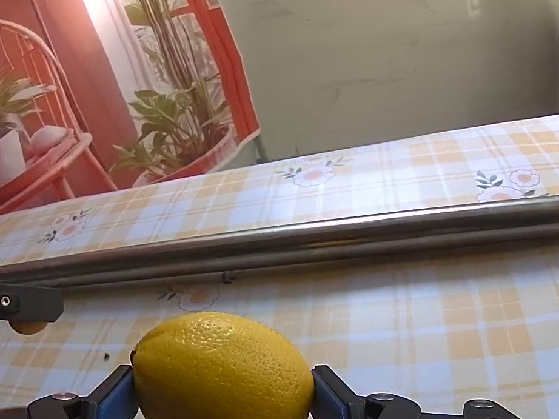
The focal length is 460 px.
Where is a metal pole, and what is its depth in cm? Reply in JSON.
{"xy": [542, 219], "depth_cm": 23.7}
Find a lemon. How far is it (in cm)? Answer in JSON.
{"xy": [222, 388], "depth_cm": 11.2}
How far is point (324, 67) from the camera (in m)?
1.23
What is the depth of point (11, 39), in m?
0.73
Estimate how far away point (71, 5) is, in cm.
78.7
